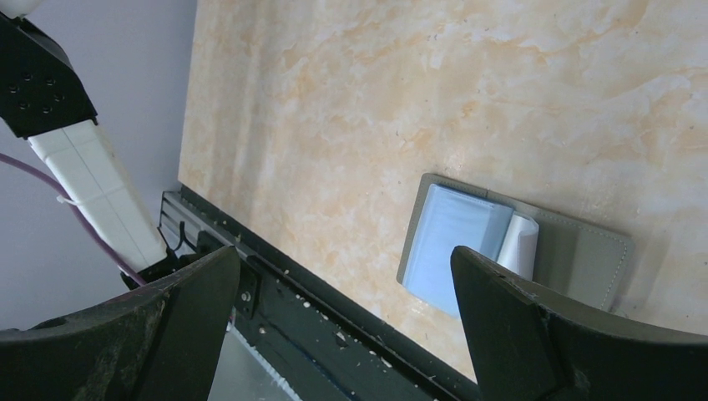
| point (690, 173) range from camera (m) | 0.199 |
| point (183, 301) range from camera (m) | 0.098 |
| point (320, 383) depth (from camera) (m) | 0.407 |
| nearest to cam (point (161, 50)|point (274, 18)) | point (274, 18) |
